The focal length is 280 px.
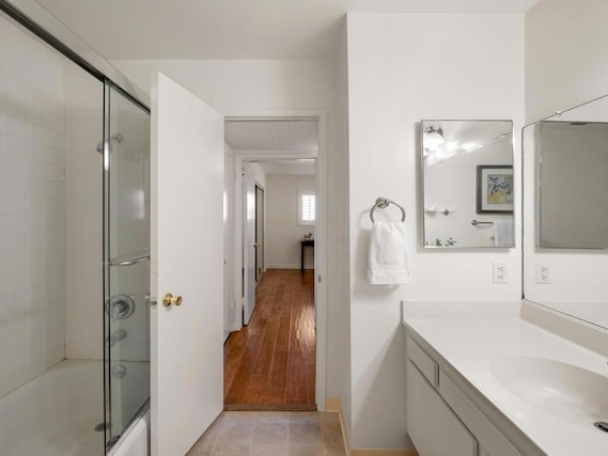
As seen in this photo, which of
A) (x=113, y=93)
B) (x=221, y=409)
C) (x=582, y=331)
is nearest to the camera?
(x=582, y=331)

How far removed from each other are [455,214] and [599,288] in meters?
0.59

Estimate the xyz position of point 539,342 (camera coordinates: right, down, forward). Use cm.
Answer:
(98, 48, 120)

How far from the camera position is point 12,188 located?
1408mm

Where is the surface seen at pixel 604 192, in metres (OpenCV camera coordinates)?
(1.14, -0.13, 1.10)

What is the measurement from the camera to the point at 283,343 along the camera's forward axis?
293cm

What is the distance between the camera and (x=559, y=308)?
1297 millimetres

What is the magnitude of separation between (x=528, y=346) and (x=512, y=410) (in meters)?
0.54

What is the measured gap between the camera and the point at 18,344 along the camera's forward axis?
1448mm

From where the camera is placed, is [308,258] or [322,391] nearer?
[322,391]

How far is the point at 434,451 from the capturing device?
44.2 inches

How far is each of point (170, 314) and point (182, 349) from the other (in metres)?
0.23

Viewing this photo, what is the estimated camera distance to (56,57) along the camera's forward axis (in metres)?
1.37

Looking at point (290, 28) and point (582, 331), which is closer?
point (582, 331)

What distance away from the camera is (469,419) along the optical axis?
902 mm

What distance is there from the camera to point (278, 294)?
4.87 m

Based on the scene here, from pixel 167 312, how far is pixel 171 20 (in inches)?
61.2

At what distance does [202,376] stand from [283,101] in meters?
1.80

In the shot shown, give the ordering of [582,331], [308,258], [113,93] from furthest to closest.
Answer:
[308,258] > [113,93] > [582,331]

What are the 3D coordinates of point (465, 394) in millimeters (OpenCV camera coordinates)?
(527, 546, 935)

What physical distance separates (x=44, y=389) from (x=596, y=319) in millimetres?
2684

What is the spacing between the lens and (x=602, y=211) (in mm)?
1118

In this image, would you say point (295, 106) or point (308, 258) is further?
point (308, 258)
